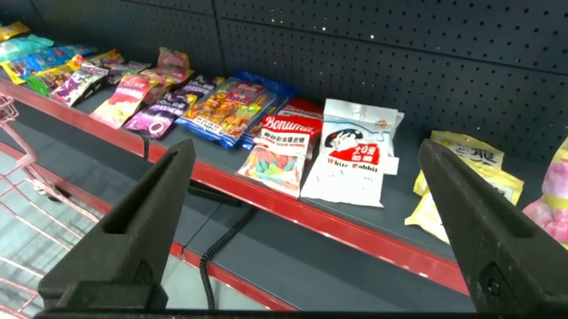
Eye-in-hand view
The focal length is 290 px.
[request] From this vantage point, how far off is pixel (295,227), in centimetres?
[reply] 92.8
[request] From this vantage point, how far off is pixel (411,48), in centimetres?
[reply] 55.4
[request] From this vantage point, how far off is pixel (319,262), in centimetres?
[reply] 85.0
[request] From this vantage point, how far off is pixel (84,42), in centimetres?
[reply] 102.5
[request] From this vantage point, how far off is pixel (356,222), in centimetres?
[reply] 48.7
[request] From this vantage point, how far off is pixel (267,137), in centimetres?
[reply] 58.4
